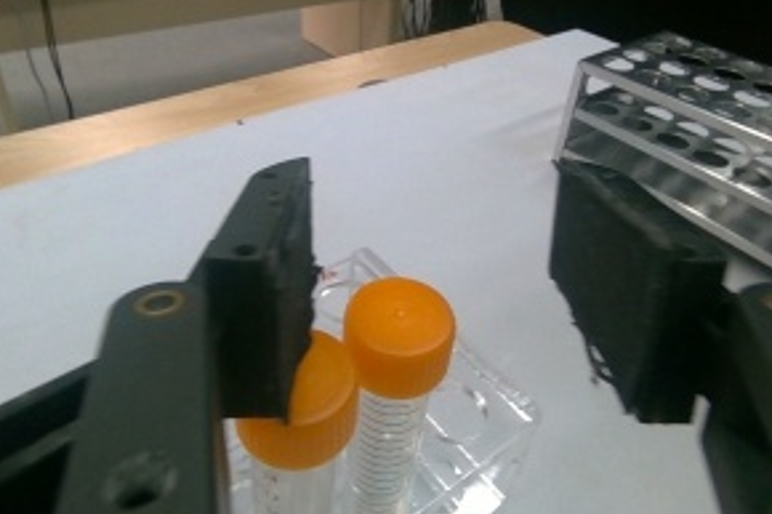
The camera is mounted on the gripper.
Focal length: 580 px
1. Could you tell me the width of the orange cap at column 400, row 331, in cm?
Around 2.0cm.
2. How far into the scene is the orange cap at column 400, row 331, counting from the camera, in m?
Around 0.103m.
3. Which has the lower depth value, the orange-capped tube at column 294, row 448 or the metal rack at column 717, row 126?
The orange-capped tube.
